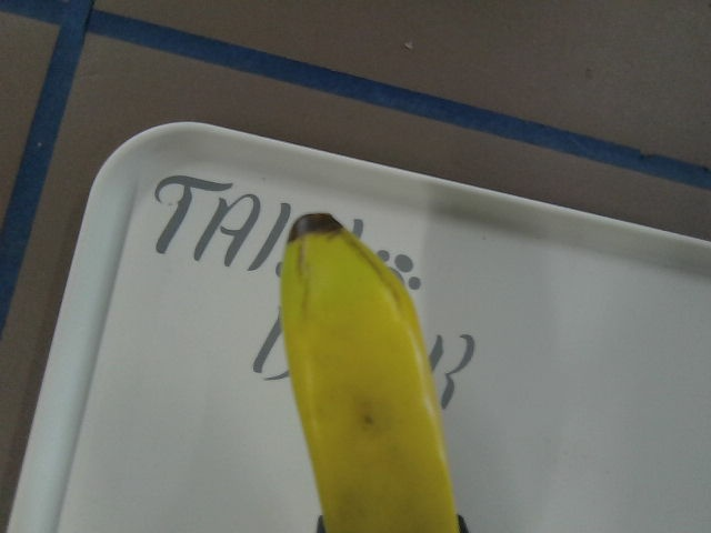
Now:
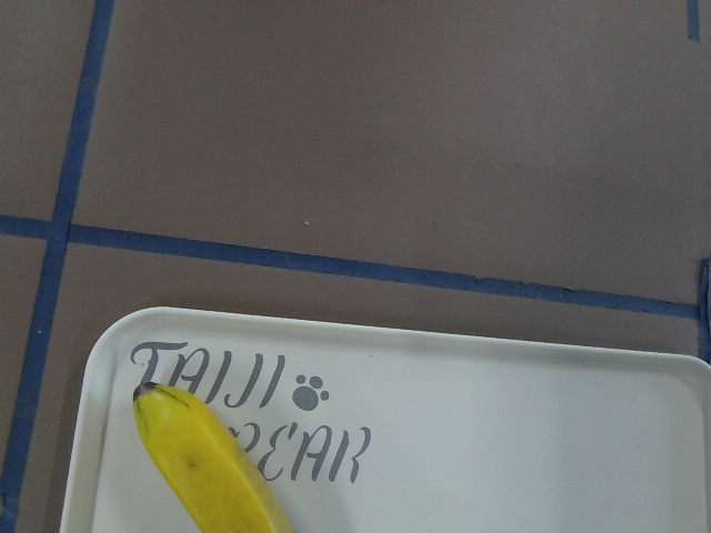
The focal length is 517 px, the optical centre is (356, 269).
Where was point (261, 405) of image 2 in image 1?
hidden
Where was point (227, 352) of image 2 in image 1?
[284, 205]
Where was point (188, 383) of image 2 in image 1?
[229, 239]
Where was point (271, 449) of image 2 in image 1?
hidden
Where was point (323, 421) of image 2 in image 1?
hidden
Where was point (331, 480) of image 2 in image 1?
hidden
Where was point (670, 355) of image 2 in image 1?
out of view
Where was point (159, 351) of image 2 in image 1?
[193, 190]
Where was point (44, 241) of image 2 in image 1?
[57, 28]
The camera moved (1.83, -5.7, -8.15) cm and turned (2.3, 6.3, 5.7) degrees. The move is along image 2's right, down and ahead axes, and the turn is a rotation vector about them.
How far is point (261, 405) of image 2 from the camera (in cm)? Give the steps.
Same point in image 1: hidden, so can't triangulate
Depth ≈ 27.4 cm
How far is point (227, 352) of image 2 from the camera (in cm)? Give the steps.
Same point in image 1: (284, 205)
Lens distortion: small
Corrected for the turn = (284, 205) rotated by (-2.3, -6.3, -5.7) degrees = (220, 235)
Shift in y = 235 - 352 = -117 px
Pixels from centre = 235 - 269 = -34 px
Depth = (focal length * move down - pixels from centre * move ahead) / shift = (517 * (-5.7) - (-34) * (-8.15)) / (-117) = (-2946.9 - 277.1) / (-117) = -3224 / (-117) = 27.6 cm
